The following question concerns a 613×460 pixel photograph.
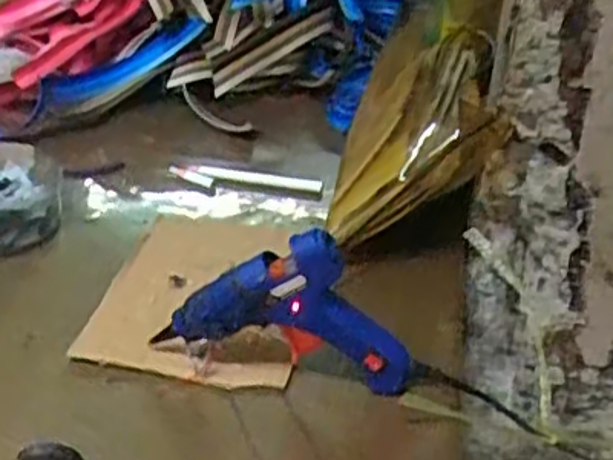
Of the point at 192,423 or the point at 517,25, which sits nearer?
the point at 192,423

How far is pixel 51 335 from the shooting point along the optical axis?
500 millimetres

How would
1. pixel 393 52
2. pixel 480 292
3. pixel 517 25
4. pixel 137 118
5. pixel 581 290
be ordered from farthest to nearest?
pixel 137 118 > pixel 393 52 > pixel 480 292 > pixel 581 290 > pixel 517 25

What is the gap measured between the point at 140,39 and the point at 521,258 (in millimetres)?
436

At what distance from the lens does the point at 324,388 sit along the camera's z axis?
48.3 centimetres

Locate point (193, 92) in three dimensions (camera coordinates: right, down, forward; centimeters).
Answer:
(-10.7, -13.0, 80.9)

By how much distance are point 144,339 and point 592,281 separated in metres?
0.28

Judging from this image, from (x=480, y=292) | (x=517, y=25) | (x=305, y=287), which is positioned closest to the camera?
(x=305, y=287)

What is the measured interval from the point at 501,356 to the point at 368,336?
0.22m

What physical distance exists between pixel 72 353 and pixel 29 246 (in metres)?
0.14

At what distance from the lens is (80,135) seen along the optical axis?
0.79 metres

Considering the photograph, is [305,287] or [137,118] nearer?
[305,287]

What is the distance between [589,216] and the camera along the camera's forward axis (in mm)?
527

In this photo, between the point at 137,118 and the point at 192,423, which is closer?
the point at 192,423

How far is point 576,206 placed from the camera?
52.6 cm

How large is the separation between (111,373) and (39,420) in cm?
4.9

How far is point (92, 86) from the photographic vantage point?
837 mm

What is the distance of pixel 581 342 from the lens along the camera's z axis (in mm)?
572

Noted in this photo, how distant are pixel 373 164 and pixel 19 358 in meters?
0.27

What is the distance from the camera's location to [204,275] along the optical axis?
1.845 ft

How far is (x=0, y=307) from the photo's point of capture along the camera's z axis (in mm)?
528

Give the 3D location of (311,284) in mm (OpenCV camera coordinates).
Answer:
(3, 28, 446)

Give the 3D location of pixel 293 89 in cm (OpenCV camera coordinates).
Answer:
(-1.3, -13.6, 82.9)
